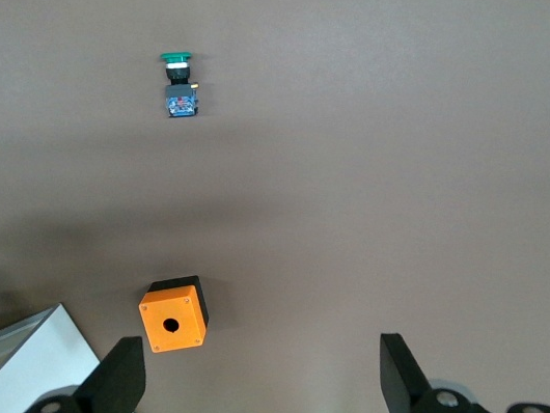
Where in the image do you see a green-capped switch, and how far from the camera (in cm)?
(177,81), 50.5 cm

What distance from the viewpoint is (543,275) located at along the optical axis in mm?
609

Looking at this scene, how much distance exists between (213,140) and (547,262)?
1.759ft

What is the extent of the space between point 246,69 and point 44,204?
1.120 feet

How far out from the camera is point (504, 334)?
2.101ft

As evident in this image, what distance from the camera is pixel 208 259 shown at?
599mm

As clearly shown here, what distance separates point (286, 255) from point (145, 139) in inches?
10.14

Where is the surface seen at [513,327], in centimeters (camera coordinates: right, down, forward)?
(38.5, 19.6, 63.6)

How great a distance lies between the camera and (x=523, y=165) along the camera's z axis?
1.830 feet

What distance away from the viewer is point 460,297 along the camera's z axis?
620 millimetres

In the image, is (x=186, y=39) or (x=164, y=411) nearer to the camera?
(x=186, y=39)

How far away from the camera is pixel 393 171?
0.56 metres

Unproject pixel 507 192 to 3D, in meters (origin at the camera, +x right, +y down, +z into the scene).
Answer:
(0.339, -0.020, 0.570)

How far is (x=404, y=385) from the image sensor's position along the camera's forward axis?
11.7cm

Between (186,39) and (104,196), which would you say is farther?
(104,196)

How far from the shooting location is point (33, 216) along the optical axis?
577 millimetres

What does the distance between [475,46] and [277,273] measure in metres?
0.42
